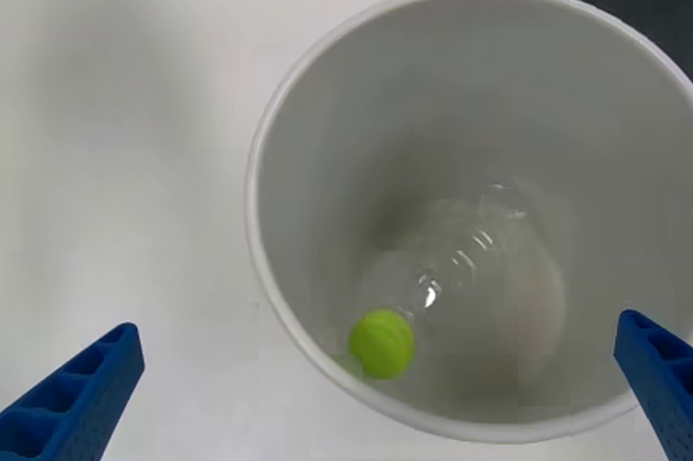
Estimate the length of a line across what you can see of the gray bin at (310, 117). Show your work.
Real size ≈ 20.4 cm
Opposite edges: (316, 364), (668, 58)
Size in pixels = √((668 − 316)² + (364 − 58)²) = 466 px
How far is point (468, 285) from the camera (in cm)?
48.1
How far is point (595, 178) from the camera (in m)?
0.38
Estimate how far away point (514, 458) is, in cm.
42.6
